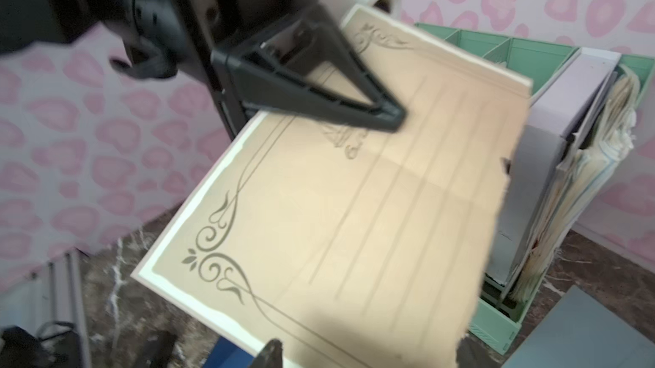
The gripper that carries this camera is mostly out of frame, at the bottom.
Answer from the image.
From what the wrist cam shows, up or down to be dead-on the paper at [324, 247]?
up
Is the paper at [324, 247] to your left, gripper-wise? Return a boolean.
True
how much further forward from fingertips to the paper at [324, 247]
Measure in cm. Leave out the unit.
3.7
